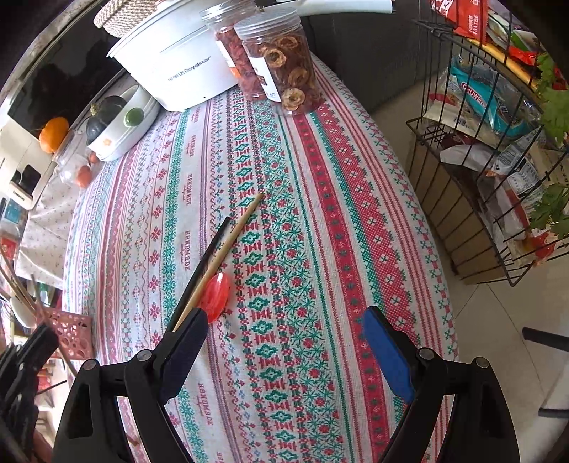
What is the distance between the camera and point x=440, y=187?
Around 28.2 cm
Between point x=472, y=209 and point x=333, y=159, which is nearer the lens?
Point x=333, y=159
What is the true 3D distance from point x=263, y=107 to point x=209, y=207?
Around 14.4 cm
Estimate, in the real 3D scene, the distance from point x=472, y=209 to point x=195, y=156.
Around 37.2 cm
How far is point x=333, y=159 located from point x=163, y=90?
Around 26.8 cm
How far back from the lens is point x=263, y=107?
Around 22.5 cm
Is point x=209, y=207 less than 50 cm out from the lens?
Yes
